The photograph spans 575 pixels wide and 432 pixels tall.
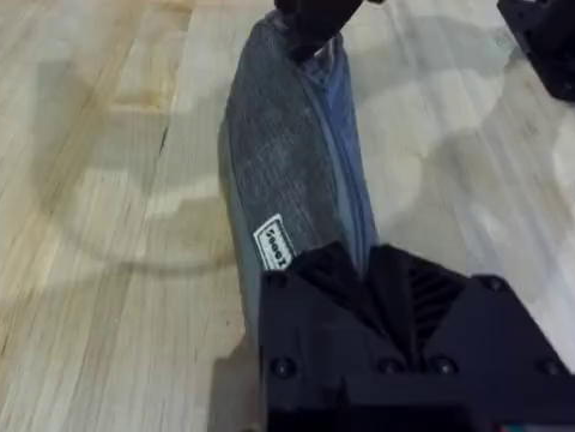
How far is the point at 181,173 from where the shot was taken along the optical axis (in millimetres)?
308

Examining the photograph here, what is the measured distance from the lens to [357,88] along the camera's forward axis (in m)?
0.418

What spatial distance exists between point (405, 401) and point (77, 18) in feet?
1.419

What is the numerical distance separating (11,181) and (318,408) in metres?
0.264

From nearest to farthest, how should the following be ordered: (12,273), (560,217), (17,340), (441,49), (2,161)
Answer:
(17,340) < (12,273) < (2,161) < (560,217) < (441,49)

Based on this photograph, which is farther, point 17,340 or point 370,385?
point 17,340

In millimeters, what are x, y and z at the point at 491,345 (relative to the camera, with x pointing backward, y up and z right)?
(-110, -31, 49)

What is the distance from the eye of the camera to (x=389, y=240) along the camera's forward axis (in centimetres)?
31.4

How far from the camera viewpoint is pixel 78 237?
0.259 metres

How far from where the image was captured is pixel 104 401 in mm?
210

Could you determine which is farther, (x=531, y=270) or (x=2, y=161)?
(x=531, y=270)

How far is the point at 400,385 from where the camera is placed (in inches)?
3.60

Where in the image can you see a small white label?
(273,241)

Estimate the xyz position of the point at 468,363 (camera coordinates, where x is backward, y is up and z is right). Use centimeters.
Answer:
(-10.4, -3.4, 4.2)

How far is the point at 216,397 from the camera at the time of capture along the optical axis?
22.3 centimetres

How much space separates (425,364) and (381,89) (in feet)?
1.181

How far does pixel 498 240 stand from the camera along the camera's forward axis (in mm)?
337

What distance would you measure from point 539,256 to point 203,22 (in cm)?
36.1
